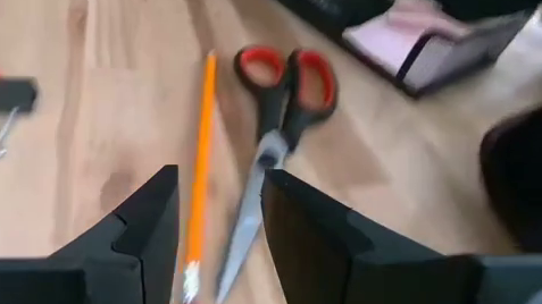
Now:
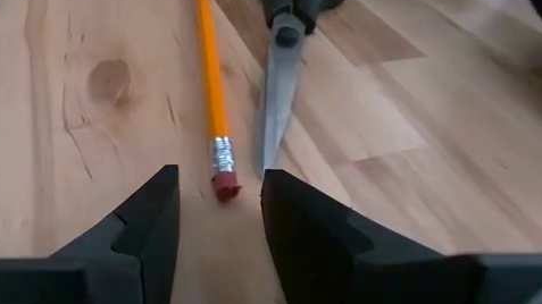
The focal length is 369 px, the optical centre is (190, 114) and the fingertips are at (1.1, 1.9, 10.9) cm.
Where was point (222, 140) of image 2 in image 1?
[192, 266]
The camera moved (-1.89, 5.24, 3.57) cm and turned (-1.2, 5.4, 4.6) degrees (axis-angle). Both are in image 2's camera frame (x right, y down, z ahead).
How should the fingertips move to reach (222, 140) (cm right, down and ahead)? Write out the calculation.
Same point in image 1: (192, 266)
Lens distortion: small
Corrected for the turn = (192, 266) rotated by (1.2, -5.4, -4.6) degrees = (169, 258)
Shift in y = 258 − 140 = 118 px
Pixels from centre = 258 − 114 = 144 px
Depth = (focal length × move down − pixels from centre × move ahead) / shift = (369 × 5.24 − 144 × 3.57) / 118 = (1933.56 − 514.08) / 118 = 1419.48 / 118 = 12.0 cm
Right of the camera = (x − centre x) × depth / focal length = (222 − 190) × 12.0 / 369 = 1.0 cm
Down from the camera = (y − centre y) × depth / focal length = (140 − 114) × 12.0 / 369 = 0.8 cm
From the fingertips = (right, down, depth) − fingertips = (1.0, 0.8, 12.0) − (1.1, 1.9, 10.9) = (-0.1, -1.1, 1.1) cm
If I closed now, would that point be between the fingertips? maybe
